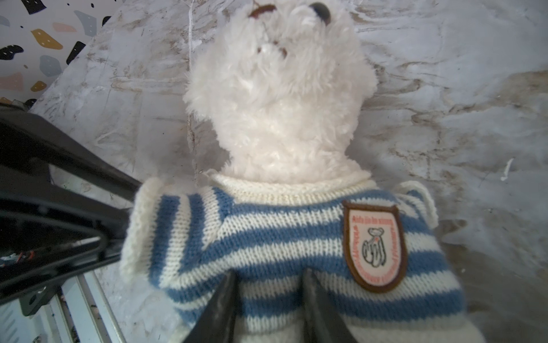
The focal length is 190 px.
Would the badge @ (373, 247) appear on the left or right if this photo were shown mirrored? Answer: Left
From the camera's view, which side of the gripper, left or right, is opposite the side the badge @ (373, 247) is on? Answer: Left
